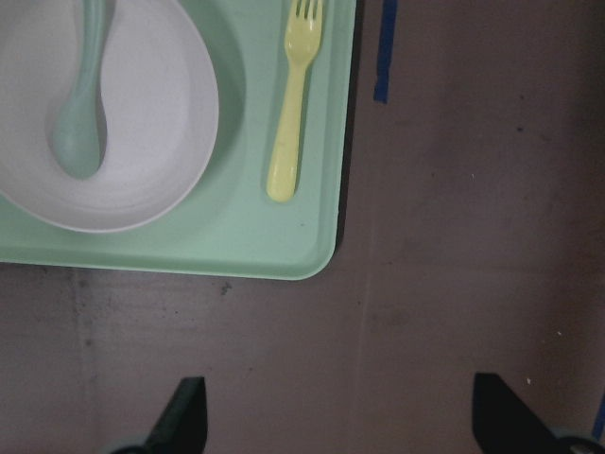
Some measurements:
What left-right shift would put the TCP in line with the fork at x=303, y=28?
0.5 inches left
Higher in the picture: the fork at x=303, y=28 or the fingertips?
the fork at x=303, y=28
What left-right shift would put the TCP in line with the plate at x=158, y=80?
4.8 inches left
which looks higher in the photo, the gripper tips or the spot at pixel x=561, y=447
the gripper tips
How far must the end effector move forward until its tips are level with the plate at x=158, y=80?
7.2 inches
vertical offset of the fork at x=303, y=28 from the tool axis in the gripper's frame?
7.2 inches up
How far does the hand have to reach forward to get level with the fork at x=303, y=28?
6.8 inches
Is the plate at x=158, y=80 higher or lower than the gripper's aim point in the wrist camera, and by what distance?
5.9 inches up
